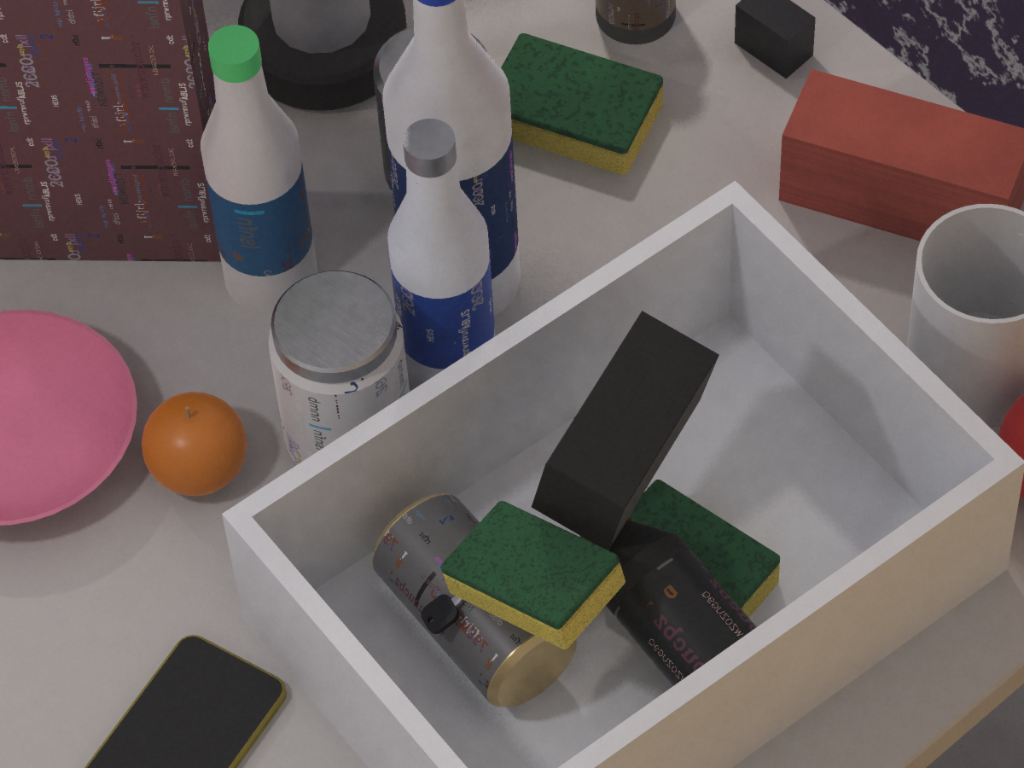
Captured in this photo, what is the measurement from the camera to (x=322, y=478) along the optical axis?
6.323 ft

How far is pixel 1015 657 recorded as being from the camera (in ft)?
6.475

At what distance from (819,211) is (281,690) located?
484 mm

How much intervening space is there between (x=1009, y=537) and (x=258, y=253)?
0.495 metres

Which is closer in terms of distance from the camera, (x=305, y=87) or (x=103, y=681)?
(x=103, y=681)

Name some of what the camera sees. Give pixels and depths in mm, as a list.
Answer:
- block [775, 33]: 2197 mm

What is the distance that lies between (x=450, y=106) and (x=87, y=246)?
31.4cm

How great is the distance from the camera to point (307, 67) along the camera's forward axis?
2.198 m

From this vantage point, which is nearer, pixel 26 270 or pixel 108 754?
pixel 108 754

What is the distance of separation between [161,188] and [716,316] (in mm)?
358

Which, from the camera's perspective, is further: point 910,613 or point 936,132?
point 936,132

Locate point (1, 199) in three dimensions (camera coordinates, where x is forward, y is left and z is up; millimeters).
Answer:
(2108, 323, 117)

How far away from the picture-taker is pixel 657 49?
224.2cm

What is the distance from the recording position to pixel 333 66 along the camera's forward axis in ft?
7.211

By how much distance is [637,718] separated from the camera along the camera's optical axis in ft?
5.986

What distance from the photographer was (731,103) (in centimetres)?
221.4

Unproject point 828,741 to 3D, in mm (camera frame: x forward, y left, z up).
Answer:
(1947, -184, -208)

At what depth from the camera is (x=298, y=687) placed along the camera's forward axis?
77.94 inches
